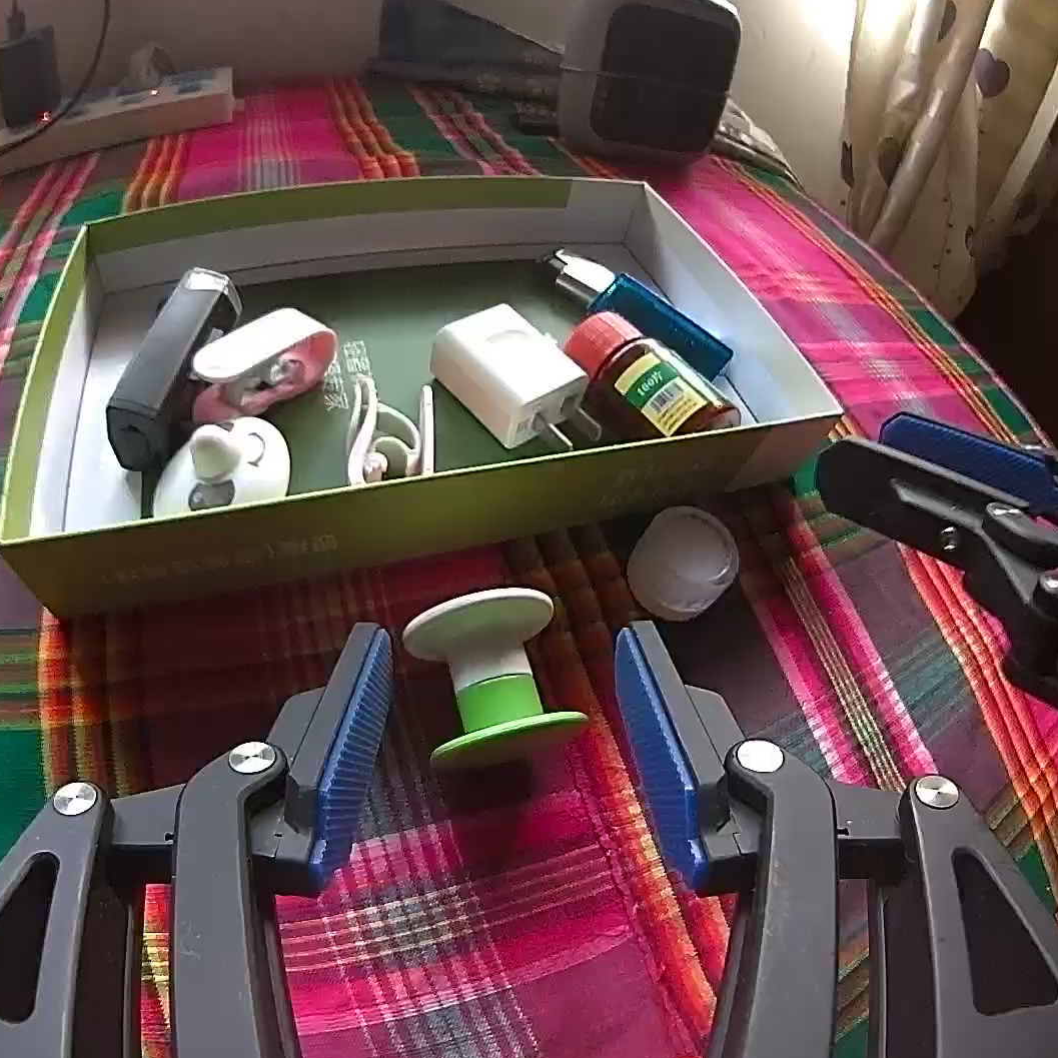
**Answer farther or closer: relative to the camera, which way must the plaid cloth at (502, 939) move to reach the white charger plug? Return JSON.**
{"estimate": "farther"}

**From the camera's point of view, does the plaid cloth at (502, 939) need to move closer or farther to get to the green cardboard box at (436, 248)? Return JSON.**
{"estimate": "farther"}

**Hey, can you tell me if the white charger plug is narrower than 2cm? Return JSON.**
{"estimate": false}

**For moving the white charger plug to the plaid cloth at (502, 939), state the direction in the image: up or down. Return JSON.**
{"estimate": "down"}

